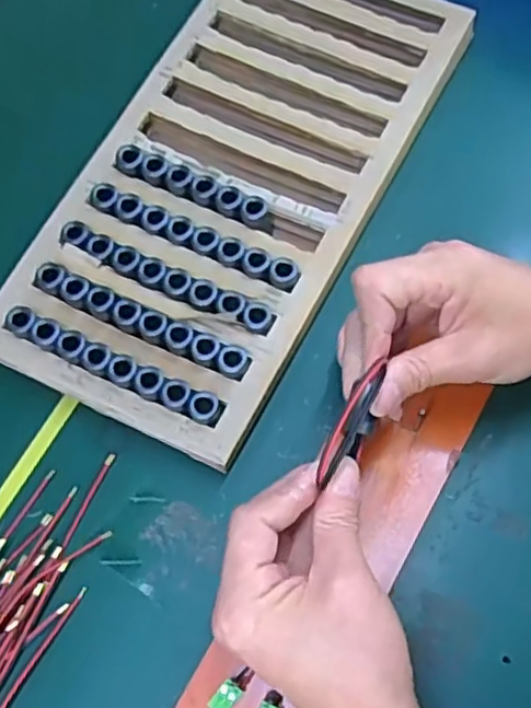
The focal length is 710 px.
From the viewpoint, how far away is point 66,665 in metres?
0.377

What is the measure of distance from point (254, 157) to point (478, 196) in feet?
0.609

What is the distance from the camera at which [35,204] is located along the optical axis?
53.2cm

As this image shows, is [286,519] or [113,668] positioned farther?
[113,668]

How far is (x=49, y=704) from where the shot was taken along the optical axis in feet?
1.210

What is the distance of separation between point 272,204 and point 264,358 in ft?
0.350

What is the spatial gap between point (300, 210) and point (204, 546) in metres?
0.216

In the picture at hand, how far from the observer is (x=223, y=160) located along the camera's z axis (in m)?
0.493

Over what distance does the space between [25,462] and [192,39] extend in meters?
0.300

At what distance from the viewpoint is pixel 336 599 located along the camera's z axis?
29.9 cm

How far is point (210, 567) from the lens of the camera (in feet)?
1.293

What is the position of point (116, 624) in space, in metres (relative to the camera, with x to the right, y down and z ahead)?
(-0.082, 0.152, 0.385)

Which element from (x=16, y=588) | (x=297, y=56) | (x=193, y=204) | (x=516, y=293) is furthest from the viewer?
(x=297, y=56)

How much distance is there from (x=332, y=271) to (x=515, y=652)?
0.244 meters

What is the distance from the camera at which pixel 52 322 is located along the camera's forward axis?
17.23 inches

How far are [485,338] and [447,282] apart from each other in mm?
34

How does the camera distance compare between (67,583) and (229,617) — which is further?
(67,583)

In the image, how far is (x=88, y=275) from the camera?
1.460 ft

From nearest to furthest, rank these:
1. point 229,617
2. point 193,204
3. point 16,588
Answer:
point 229,617, point 16,588, point 193,204

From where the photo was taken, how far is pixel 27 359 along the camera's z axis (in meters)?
0.434

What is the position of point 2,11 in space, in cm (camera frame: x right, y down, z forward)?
(-19.4, -25.2, 59.4)

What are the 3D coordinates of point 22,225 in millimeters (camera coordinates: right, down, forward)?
(-164, -83, 519)

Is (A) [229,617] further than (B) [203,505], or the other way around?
(B) [203,505]
